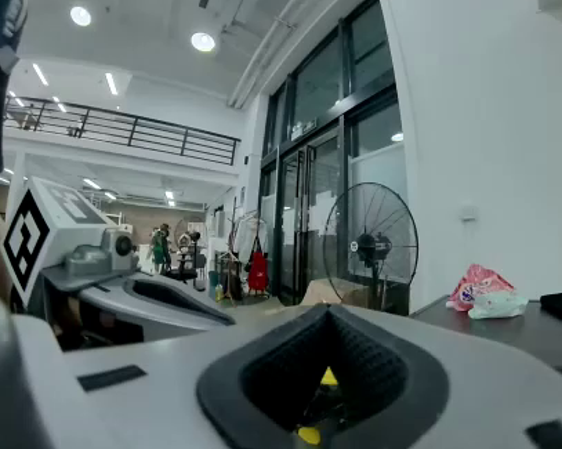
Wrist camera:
The spot at pixel (258, 238) is at a depth of 3.57 metres.
The estimated distance from the spot at pixel (258, 238) to the spot at pixel (351, 218) is 1.87 metres.
The spot at pixel (260, 270) and the spot at pixel (383, 71) are 3.30 metres apart.
The vector from the spot at pixel (282, 249) to the spot at pixel (384, 115) has a length of 2.54 metres.
Seen from the camera, the spot at pixel (383, 71) lies at a depth of 1.91 metres.
When the spot at pixel (282, 249) and the spot at pixel (384, 115) are compared by camera distance, the farther is the spot at pixel (282, 249).
Between the spot at pixel (351, 218) and the spot at pixel (471, 217), the greater distance from the camera belongs to the spot at pixel (351, 218).
